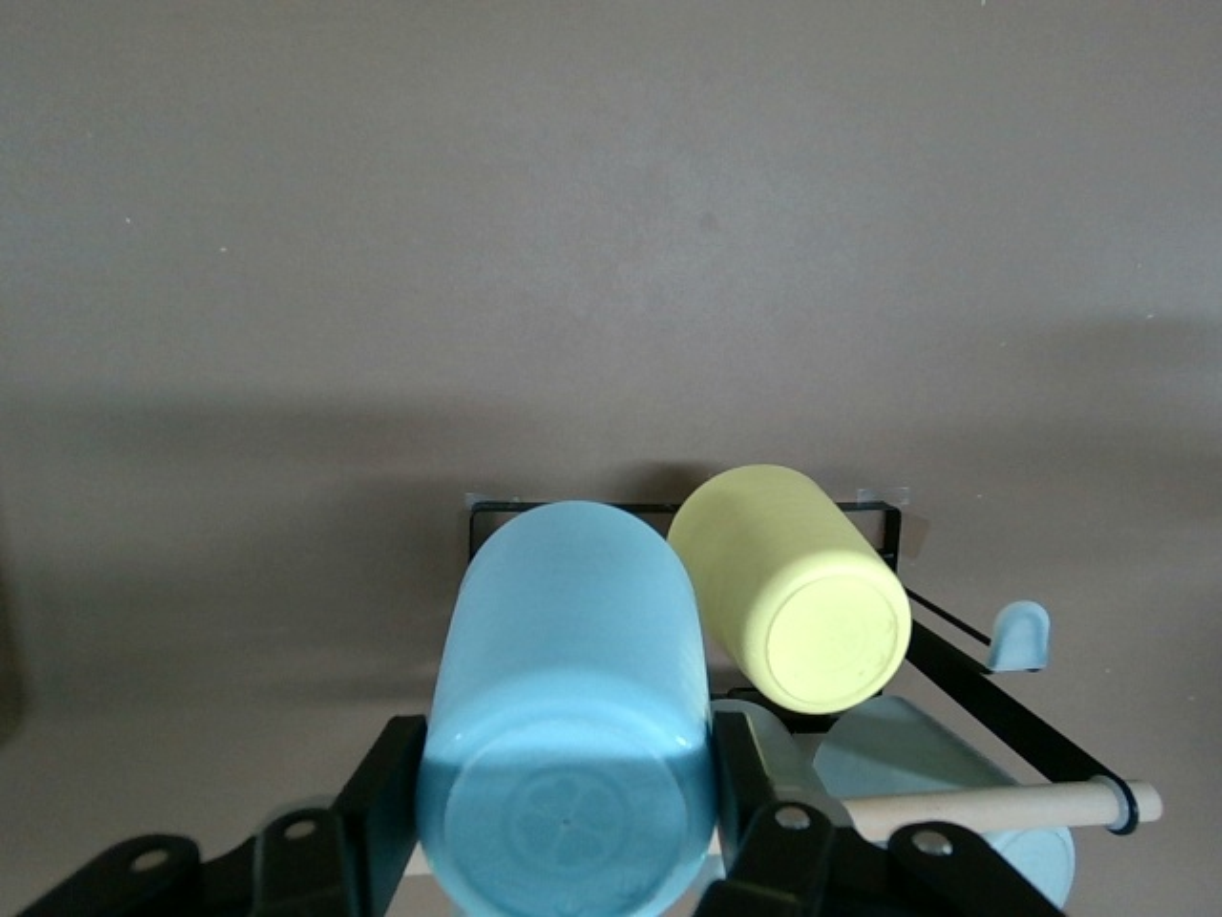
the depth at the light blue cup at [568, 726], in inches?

About 5.0in

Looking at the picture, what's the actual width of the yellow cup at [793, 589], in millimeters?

About 61mm

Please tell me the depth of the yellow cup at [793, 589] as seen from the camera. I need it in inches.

About 9.1in

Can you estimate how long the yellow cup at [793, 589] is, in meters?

About 0.101m

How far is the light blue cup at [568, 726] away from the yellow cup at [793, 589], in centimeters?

About 12.1cm

